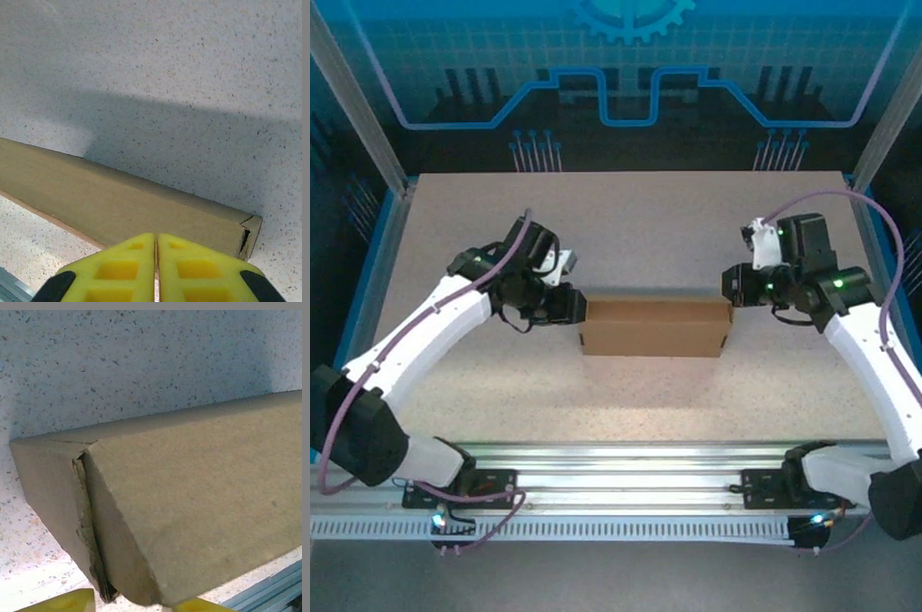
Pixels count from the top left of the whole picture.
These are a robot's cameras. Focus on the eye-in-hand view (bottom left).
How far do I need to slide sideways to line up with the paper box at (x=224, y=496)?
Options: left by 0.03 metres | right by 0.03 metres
right by 0.03 metres
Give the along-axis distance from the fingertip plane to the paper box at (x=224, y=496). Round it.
0.01 metres
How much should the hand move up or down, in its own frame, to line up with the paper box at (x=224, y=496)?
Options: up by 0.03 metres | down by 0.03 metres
up by 0.03 metres
